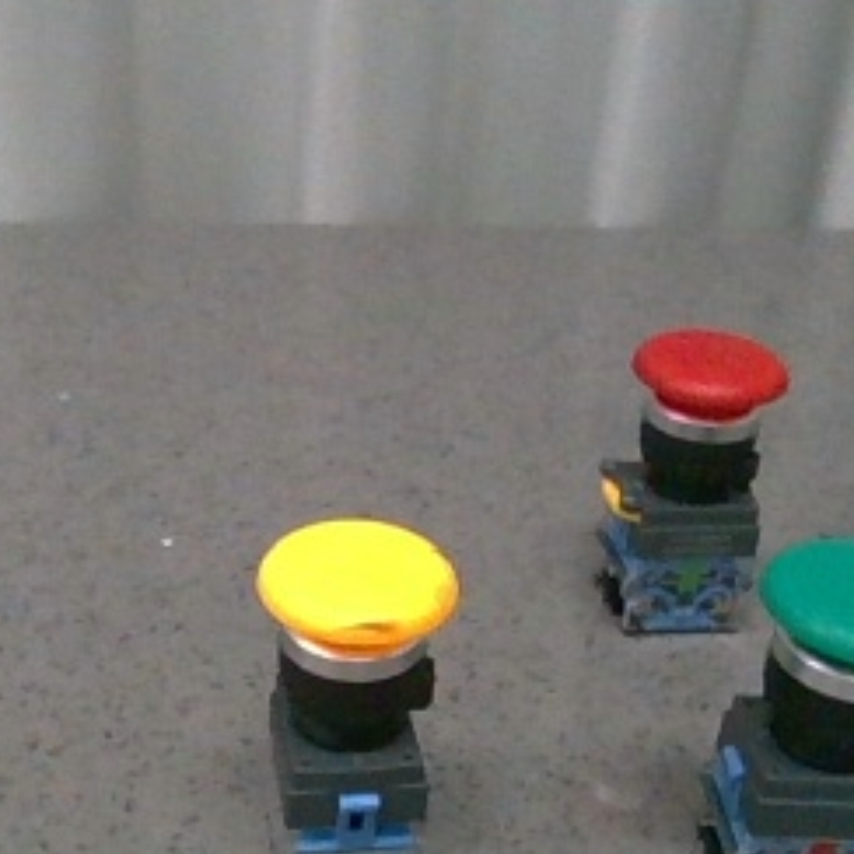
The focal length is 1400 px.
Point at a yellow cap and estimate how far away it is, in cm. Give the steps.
Location: (351, 586)
Edges: (257, 588), (456, 588)
Apparent size = 456 - 257 = 199 px
Physical size ~ 3.8 cm
Distance from the camera = focal length * physical size / apparent size = 1400 * 3.8 / 199 = 26.7 cm
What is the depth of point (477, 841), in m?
0.309
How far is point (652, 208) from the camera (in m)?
0.665
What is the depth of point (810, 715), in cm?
26.4
